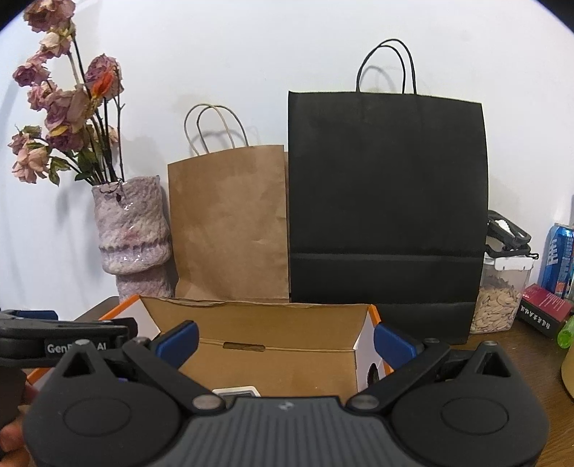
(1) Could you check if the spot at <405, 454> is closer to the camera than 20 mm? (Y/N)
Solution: N
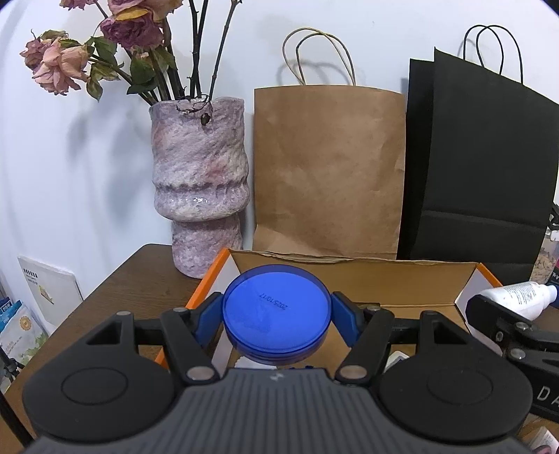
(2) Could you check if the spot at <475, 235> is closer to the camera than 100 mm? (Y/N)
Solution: N
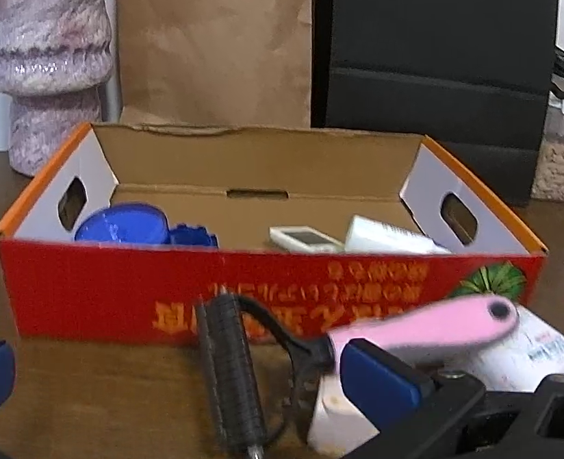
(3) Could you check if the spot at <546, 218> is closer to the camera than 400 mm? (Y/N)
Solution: N
